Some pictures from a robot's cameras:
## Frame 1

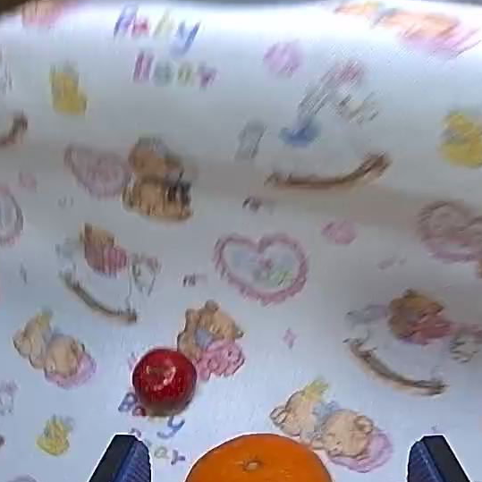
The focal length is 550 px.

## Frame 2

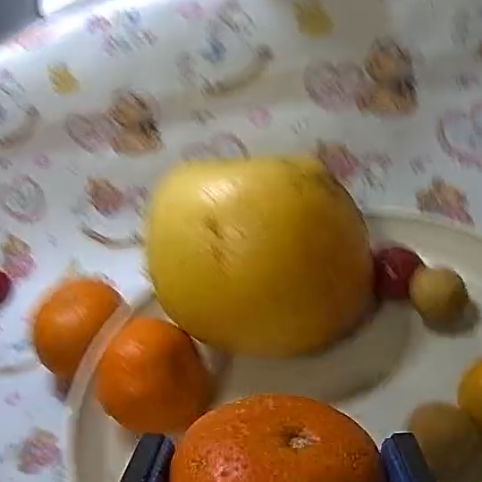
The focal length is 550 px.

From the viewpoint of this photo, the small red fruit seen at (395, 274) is 0.233 m away.
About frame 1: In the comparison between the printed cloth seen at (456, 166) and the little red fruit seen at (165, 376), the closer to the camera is the printed cloth.
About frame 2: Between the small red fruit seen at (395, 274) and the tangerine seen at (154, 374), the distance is 0.110 m.
